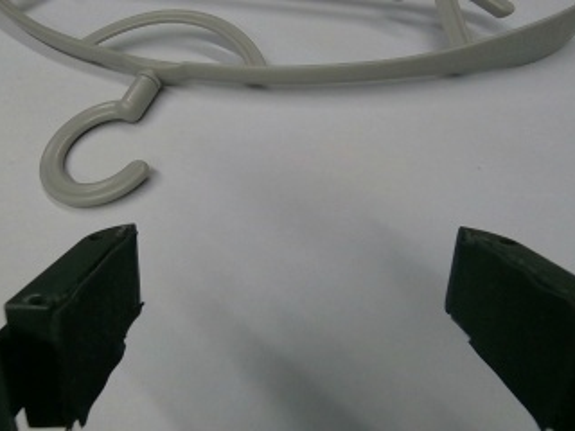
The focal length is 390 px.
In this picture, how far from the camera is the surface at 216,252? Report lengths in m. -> Its depth is about 0.159 meters.
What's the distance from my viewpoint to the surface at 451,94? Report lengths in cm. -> I'd estimate 20.6 centimeters.
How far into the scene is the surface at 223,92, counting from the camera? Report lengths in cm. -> The depth is 21.3 centimeters.
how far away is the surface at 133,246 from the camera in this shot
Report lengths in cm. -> That's 8.8 centimeters.
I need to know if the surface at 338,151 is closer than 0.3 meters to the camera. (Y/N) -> Y
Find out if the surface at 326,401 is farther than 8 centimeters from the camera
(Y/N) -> Y
